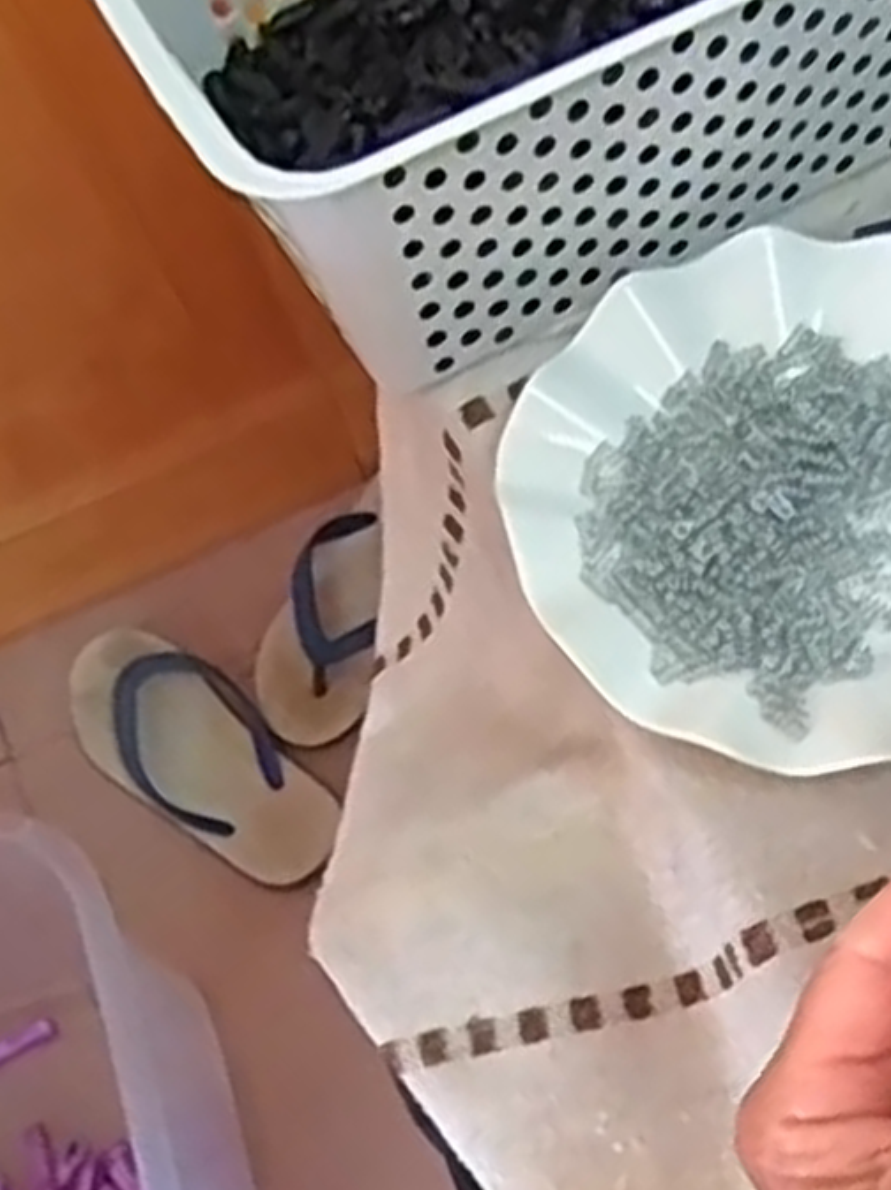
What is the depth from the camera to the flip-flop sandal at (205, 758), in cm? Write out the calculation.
Edge pixels: (72, 663), (333, 846)
True size across the view ≈ 21.9 cm
Size in the image = √((333 − 72)² + (846 − 663)²) = 319 px
Focal length ≈ 1360 px
Depth = focal length × true size ÷ size in the image = 1360 × 21.9 ÷ 319 = 93.4 cm
